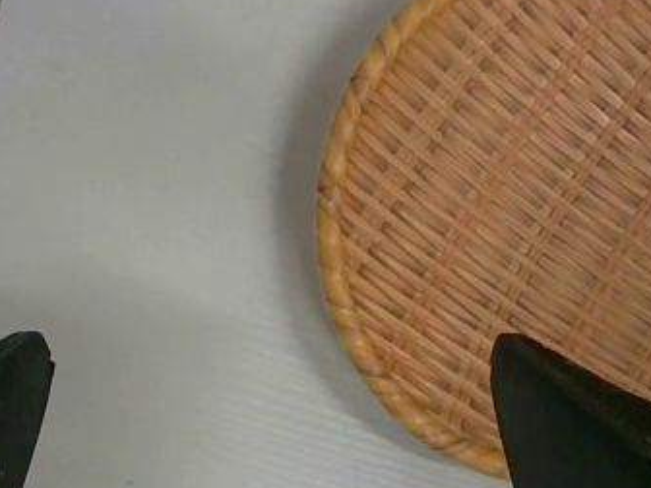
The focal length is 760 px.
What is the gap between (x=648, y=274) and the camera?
262 millimetres

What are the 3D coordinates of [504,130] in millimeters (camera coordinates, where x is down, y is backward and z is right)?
(-36, -248, 58)

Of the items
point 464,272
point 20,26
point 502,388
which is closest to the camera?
point 502,388

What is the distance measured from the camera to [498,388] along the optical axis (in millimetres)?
145

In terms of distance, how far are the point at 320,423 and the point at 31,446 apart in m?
0.12

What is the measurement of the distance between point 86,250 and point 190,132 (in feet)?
0.16

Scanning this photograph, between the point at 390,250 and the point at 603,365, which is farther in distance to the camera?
the point at 603,365

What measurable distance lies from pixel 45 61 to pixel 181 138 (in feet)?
0.15

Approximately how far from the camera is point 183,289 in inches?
9.25

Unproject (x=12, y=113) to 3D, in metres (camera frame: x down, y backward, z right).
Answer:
(-0.039, -0.223, -0.093)

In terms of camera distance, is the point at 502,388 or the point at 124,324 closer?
the point at 502,388

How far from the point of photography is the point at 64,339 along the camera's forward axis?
0.23m

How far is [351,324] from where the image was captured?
22.7cm

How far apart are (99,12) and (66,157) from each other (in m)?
0.04

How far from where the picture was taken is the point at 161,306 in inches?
9.19

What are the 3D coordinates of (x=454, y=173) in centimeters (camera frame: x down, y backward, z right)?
(-2.2, -24.4, 4.1)

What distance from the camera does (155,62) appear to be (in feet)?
0.76

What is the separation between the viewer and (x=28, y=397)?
13.5 cm

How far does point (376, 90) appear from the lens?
0.751 ft

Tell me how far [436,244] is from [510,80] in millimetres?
58

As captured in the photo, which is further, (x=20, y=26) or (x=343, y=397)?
(x=343, y=397)

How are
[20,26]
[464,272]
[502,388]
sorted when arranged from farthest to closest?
1. [464,272]
2. [20,26]
3. [502,388]

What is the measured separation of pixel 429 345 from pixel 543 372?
0.12 m
